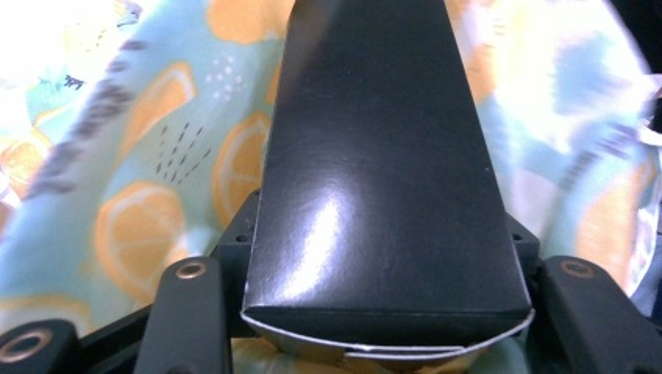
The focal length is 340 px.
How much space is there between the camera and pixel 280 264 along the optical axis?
0.225 feet

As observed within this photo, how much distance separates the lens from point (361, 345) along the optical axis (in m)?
0.07

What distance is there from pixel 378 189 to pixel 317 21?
80 mm

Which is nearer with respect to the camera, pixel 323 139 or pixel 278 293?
pixel 278 293

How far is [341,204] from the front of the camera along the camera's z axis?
3.02 inches

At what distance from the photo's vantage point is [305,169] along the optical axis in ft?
0.27

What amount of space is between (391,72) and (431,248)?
56 mm

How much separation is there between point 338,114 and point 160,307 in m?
0.06

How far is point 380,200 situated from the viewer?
7.7 centimetres

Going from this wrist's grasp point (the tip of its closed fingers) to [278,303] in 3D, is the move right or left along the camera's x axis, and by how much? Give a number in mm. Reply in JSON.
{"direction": "left", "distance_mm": 20}

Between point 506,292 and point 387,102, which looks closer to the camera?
point 506,292

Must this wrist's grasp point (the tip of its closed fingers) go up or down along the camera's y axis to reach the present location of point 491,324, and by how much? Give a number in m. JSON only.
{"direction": "down", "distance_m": 0.019}

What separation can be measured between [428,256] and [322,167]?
0.104 ft

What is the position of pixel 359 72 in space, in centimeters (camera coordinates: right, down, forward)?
(0.8, -3.4, 10.1)

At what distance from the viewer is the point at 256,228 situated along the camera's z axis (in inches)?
2.88

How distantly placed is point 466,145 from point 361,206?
0.03 m

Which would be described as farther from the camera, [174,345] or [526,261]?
[526,261]

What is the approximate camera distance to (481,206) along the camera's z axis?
0.249ft

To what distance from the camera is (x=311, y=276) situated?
67 millimetres

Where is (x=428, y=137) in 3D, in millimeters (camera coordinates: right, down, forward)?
(25, -13, 87)

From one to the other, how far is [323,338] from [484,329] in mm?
32

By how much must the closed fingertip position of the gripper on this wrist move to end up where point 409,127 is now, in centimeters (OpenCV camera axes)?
(1.1, -2.3, -2.4)

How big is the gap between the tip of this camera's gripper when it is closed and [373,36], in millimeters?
60

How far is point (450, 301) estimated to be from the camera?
0.211 ft

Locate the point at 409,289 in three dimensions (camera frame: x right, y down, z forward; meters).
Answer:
(0.015, 0.020, 0.065)
